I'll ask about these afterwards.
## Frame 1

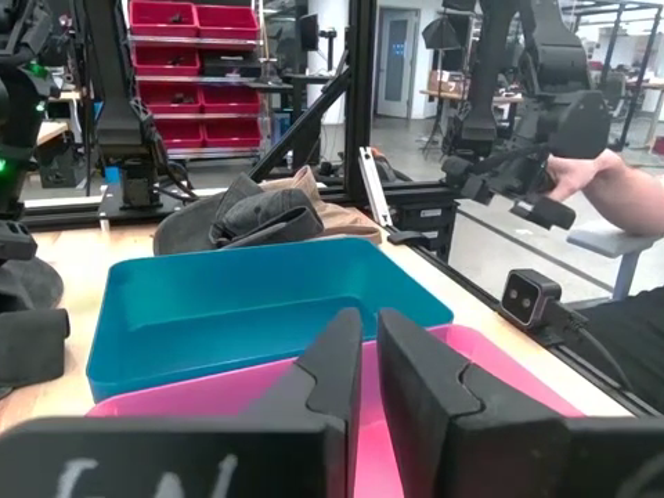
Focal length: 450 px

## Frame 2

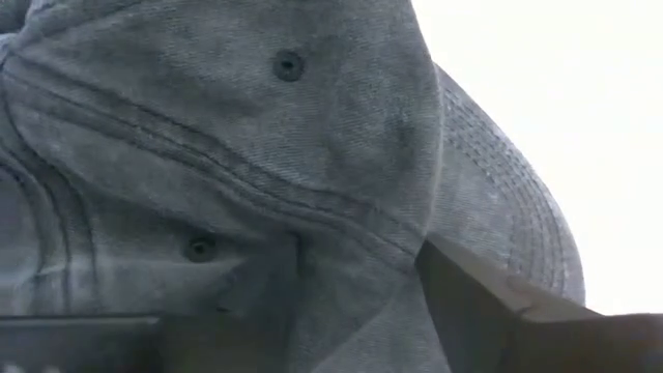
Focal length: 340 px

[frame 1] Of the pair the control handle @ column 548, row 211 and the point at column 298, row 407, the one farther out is the control handle @ column 548, row 211.
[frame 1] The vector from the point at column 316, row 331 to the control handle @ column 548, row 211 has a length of 27.0 cm.
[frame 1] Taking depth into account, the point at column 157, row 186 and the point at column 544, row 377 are 62.2 cm apart.
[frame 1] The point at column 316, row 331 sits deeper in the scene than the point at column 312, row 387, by 39.1 cm.
